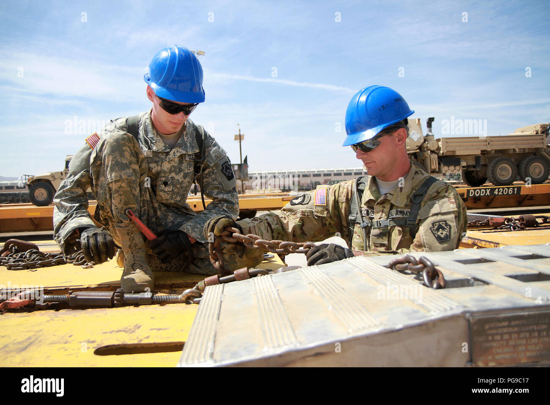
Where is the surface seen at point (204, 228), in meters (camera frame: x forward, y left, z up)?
(2.03, 0.39, -0.14)

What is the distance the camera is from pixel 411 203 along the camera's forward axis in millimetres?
2182

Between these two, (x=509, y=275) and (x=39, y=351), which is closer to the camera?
(x=509, y=275)

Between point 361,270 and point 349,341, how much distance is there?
46cm

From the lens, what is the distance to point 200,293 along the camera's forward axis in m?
1.75

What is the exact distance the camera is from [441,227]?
190 cm

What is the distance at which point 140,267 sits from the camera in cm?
233

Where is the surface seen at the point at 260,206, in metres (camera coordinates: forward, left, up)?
(7.39, 0.29, -0.09)

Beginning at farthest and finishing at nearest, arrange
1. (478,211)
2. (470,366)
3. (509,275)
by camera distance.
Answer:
(478,211) → (509,275) → (470,366)

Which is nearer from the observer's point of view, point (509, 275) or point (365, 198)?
point (509, 275)

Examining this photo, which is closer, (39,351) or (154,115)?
(39,351)

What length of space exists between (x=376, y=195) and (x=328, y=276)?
1.19 meters

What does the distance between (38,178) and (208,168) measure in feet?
46.4

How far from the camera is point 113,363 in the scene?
4.01ft

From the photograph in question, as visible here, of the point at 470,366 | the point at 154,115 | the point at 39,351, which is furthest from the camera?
the point at 154,115

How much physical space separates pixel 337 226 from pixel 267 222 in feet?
1.75

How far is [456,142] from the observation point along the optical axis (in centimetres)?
1195

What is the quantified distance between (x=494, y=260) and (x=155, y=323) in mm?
1349

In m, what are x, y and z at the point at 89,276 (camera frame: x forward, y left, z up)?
(2.63, 1.33, -0.53)

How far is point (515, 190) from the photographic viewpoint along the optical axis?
802cm

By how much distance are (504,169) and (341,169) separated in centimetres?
3996

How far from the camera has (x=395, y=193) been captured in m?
2.23

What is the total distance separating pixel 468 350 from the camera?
0.86 metres
